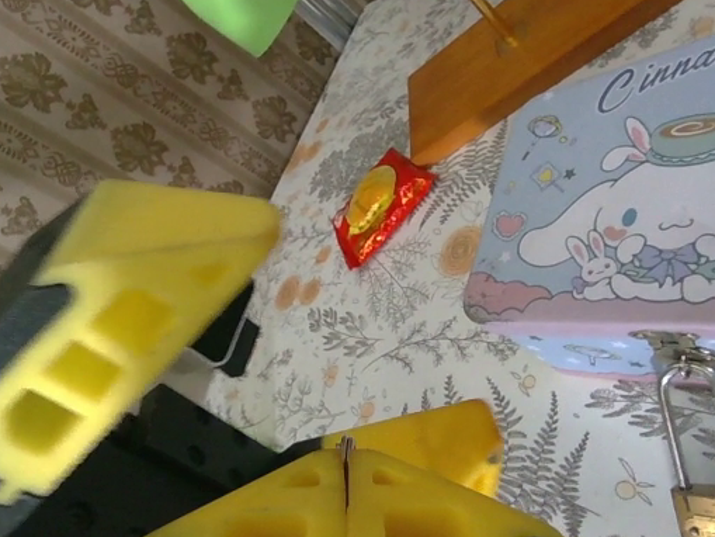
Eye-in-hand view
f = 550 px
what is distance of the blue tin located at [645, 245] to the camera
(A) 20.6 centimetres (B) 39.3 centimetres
(A) 20.6 centimetres
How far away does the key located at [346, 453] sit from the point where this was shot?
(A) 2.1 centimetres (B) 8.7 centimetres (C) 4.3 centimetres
(B) 8.7 centimetres
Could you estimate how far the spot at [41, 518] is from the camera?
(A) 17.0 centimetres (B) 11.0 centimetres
(B) 11.0 centimetres
